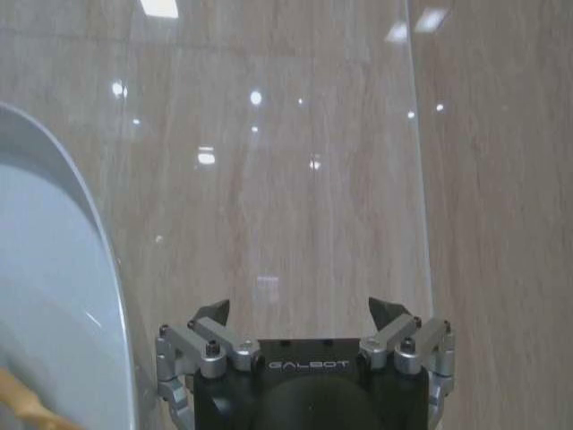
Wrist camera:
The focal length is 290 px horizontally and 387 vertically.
- How far off is pixel (540, 134) from whoever took this picture? Measure in millimetres. Reply in plain English.
- The depth is 383 mm.
- What's the as-the-crow-flies distance from pixel (473, 249) to pixel (494, 406)? Measure in millimetres. Reply in plain English.
- Around 183 mm, point to point.
- Can you tell if pixel (494, 406) is closer to the camera than pixel (299, 28)?
- yep
- How far apart, point to point, are pixel (540, 134) and pixel (299, 28)? Measure in millimetres. Reply in plain English.
- ~485 mm
- Roughly how far is pixel (476, 255) from pixel (113, 76) in the actual scene? Measure in millimetres. Reply in plain English.
- approx 740 mm
- What's the z-distance of pixel (476, 255) from the camera? Measure in millimetres. Reply in plain English.
- 484 mm, roughly.
